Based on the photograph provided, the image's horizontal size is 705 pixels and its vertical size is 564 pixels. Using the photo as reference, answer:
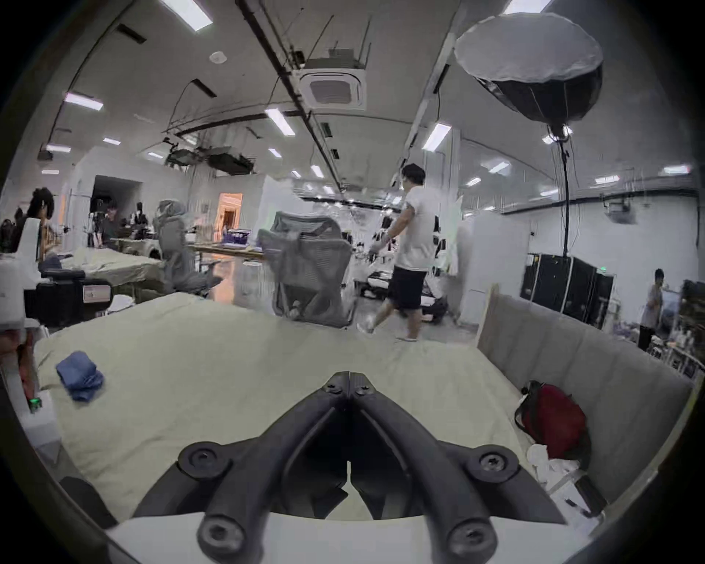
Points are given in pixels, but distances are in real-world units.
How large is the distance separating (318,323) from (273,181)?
7.150m

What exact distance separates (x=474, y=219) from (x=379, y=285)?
198.7cm

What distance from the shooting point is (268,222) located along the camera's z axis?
6.906 meters

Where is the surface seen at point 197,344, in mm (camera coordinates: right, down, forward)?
(-619, 251, 663)

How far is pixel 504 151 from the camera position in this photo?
4778mm

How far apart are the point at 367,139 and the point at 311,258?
23.486 feet

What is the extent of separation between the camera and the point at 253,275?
3.266 meters

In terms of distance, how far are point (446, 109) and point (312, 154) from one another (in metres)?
4.752

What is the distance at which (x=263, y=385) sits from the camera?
1.834 feet

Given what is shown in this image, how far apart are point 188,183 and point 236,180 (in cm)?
189.8

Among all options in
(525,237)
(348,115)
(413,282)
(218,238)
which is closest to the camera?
(413,282)

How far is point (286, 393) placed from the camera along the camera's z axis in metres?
0.550

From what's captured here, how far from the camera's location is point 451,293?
11.036ft

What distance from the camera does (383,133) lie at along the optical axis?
5702 millimetres

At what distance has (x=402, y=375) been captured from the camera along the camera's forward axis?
0.737m

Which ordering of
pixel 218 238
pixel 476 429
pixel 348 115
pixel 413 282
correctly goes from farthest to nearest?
pixel 348 115, pixel 218 238, pixel 413 282, pixel 476 429

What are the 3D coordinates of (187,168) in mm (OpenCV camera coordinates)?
(-5945, -4083, 5211)

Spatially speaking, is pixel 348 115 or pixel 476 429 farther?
pixel 348 115

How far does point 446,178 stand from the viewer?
5208mm

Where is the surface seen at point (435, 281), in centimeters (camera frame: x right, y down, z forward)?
(124.1, -1.8, 295.8)

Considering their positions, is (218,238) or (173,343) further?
(218,238)

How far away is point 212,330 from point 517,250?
3662 mm

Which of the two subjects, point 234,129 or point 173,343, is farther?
point 234,129
